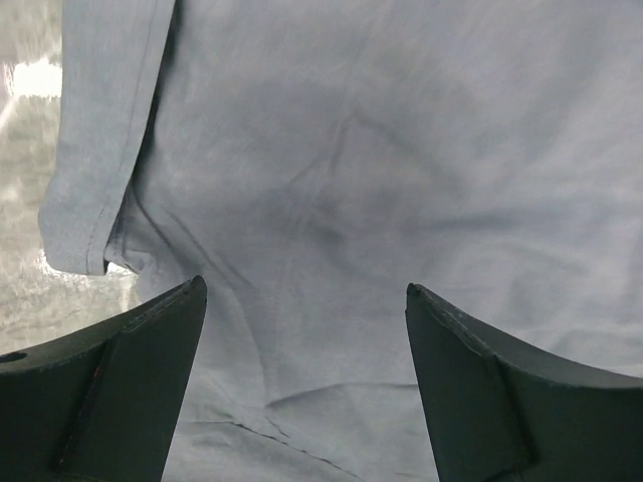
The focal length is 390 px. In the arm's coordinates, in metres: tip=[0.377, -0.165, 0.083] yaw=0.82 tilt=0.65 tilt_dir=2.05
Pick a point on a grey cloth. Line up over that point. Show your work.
Grey cloth: pixel (327, 155)
Where the gripper would land: (277, 240)
Offset right in the image ~ 0.026 m
Offset up in the image ~ 0.045 m
Image right, in the arm's axes = (cos(yaw), sin(yaw)) = (cos(0.82), sin(0.82)) = (0.682, 0.731)
Image up, in the arm's axes = (-sin(yaw), cos(yaw)) = (-0.731, 0.682)
Move = offset right * image right + offset up * image up = 0.026 * (0.682, 0.731) + 0.045 * (-0.731, 0.682) = (-0.015, 0.050) m
Goal = tip + move = (0.377, -0.165) + (-0.015, 0.050) = (0.362, -0.115) m
Length of the move = sqrt((-0.015)**2 + 0.050**2) = 0.052 m
Already lined up (within 0.02 m)? 0.052 >= 0.02, so no
